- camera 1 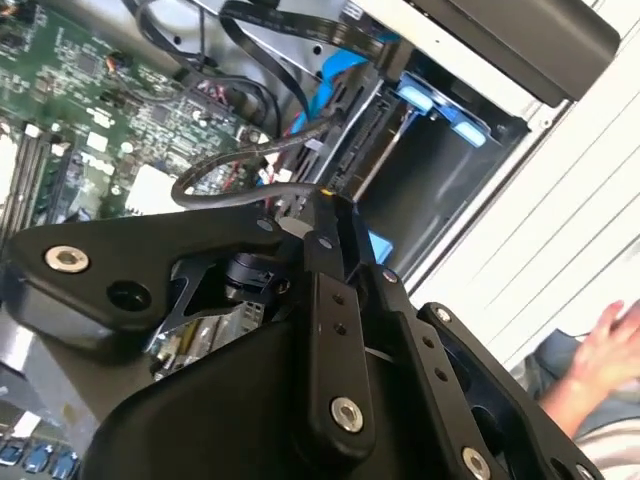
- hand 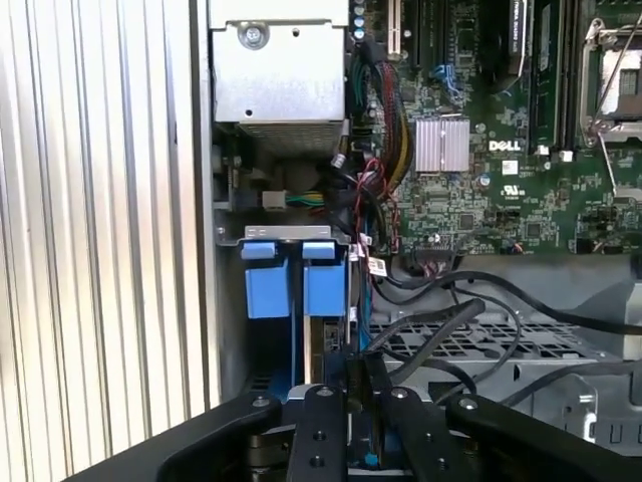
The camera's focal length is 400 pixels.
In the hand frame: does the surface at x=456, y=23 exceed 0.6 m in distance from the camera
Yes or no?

No

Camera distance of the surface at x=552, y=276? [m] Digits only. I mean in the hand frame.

0.356

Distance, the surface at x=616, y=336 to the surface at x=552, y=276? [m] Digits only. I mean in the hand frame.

0.092

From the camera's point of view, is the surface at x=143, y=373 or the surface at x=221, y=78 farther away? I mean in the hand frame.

surface at x=143, y=373

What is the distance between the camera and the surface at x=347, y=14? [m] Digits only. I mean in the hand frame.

0.186

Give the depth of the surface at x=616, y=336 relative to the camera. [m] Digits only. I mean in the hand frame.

0.270

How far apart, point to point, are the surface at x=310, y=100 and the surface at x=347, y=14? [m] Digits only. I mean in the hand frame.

0.044

